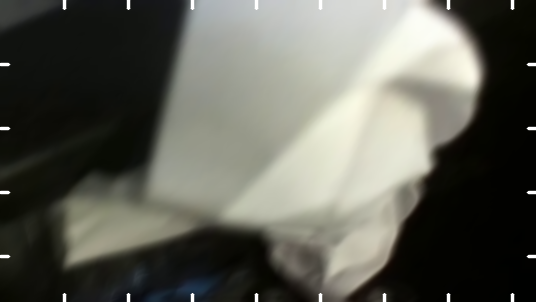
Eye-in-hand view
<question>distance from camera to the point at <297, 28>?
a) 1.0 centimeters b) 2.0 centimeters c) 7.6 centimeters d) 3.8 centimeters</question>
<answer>c)</answer>
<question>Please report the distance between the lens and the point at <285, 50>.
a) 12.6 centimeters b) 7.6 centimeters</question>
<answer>b)</answer>
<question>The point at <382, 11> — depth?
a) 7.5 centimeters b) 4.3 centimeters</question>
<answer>a)</answer>
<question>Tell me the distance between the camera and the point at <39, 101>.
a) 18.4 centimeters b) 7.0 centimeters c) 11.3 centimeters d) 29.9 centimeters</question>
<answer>b)</answer>
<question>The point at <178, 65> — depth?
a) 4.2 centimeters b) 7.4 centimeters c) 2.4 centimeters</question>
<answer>b)</answer>
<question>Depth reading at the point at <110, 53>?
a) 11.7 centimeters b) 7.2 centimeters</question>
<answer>b)</answer>
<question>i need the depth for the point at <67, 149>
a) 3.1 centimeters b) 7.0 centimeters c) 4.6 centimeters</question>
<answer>b)</answer>
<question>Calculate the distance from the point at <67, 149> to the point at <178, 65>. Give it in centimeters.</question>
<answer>1.8 centimeters</answer>
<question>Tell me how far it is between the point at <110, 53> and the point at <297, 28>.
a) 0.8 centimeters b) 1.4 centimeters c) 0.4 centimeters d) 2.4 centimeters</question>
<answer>d)</answer>
